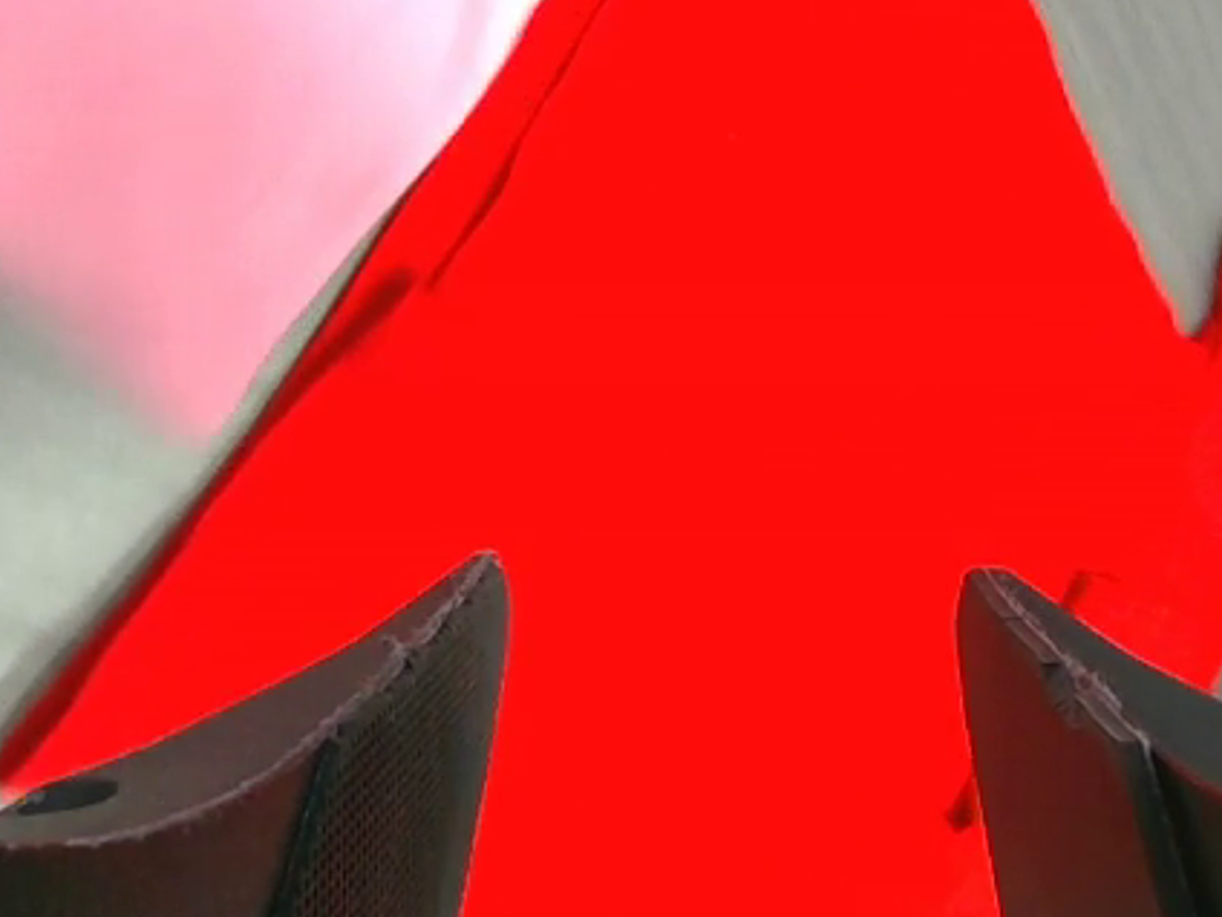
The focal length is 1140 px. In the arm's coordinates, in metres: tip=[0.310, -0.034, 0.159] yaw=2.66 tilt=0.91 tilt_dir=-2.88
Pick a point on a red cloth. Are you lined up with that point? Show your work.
Red cloth: pixel (773, 327)
Spot straight below the gripper: (290, 375)
Offset right in the picture: about 0.149 m
Offset up in the picture: about -0.010 m (measured parallel to the ground, though from here the point appears above the landing spot)
Picture right, in the arm's axes = (cos(yaw), sin(yaw)) = (cos(2.66), sin(2.66)) = (-0.886, 0.463)
Picture up, in the arm's axes = (-sin(yaw), cos(yaw)) = (-0.463, -0.886)
Move = offset right * picture right + offset up * picture up = 0.149 * (-0.886, 0.463) + (-0.010) * (-0.463, -0.886) = (-0.127, 0.078) m
New position = tip + move = (0.310, -0.034) + (-0.127, 0.078) = (0.183, 0.044) m
Length of the move = sqrt((-0.127)^2 + 0.078^2) = 0.149 m
Lined up (within 0.02 m)? 0.149 >= 0.02, so no
